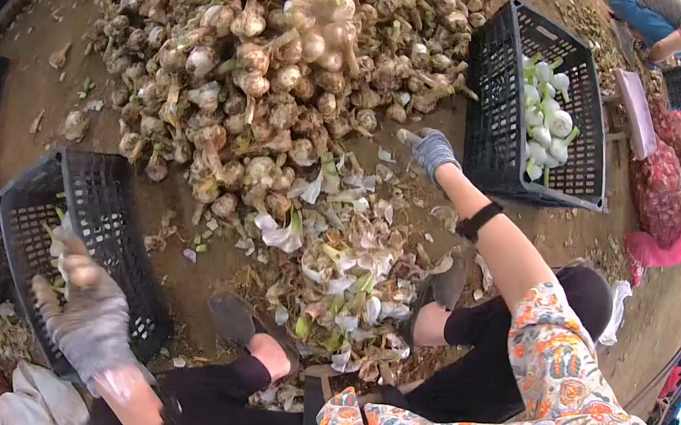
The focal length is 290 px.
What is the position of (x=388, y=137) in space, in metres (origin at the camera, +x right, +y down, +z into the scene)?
(0.106, -0.167, 0.623)

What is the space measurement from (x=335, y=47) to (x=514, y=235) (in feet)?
1.271

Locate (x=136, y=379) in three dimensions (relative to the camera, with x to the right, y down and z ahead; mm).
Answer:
(-174, 140, 168)

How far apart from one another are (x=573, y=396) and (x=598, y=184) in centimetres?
57.5

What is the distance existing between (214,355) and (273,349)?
7.11 inches

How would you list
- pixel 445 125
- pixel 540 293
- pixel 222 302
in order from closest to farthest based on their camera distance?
pixel 540 293 → pixel 222 302 → pixel 445 125

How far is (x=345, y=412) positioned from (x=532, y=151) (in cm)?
66.7

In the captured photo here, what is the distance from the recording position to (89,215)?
374 millimetres

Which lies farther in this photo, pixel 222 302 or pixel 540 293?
pixel 222 302

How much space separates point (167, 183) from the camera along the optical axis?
0.563m

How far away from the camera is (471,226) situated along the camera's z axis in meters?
0.371

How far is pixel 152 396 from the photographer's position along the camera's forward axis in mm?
186

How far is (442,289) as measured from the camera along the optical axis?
2.003 feet

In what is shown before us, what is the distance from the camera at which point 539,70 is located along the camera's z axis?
0.576 meters

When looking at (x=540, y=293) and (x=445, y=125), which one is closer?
(x=540, y=293)

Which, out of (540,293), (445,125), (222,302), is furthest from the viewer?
(445,125)

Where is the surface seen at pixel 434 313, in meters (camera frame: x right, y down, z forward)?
(0.206, 0.221, 0.585)

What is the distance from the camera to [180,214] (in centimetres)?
57.0

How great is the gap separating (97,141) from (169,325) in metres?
0.502

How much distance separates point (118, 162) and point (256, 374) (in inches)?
22.81

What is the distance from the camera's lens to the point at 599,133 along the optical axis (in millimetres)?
466

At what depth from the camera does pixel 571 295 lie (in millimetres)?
308
